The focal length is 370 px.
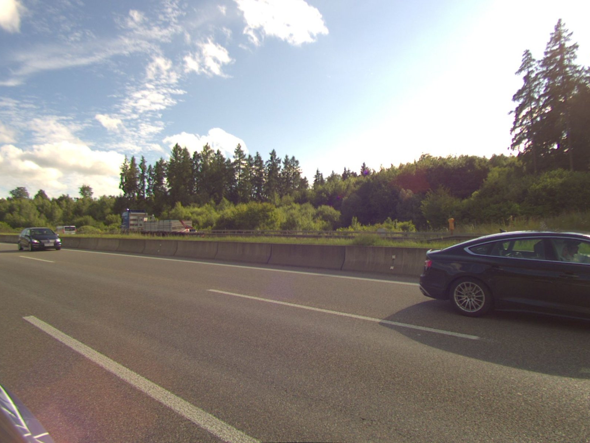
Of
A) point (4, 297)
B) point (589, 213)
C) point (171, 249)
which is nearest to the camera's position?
point (4, 297)

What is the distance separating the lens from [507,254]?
6598mm

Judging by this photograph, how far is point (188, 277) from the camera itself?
11251mm

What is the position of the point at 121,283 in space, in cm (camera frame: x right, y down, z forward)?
(-479, 166, 1025)

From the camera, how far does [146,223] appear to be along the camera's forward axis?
4921cm

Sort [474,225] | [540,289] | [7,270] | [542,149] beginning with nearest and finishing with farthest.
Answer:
[540,289]
[7,270]
[474,225]
[542,149]

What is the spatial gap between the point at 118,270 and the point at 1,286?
3.63 meters

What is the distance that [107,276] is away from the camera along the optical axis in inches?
455

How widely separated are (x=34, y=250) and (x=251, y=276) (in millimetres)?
23021

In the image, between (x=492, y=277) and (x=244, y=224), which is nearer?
(x=492, y=277)

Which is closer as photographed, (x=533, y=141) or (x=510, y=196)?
(x=510, y=196)

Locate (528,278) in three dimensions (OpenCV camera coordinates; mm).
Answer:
(3386, 802, 5253)

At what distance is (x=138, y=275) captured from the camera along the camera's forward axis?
39.1 feet

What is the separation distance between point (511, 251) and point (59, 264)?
17.5 metres

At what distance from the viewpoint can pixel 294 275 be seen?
36.8 feet

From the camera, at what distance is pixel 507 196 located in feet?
129

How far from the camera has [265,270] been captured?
12801 millimetres

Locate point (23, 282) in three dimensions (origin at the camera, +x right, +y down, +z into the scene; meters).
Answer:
(-7.68, 1.69, 10.57)

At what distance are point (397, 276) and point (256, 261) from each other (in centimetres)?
885

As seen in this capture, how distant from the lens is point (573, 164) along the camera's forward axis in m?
69.3

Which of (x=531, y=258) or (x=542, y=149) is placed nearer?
(x=531, y=258)

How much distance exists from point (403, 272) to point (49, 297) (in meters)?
7.64

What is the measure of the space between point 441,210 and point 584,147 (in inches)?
1869
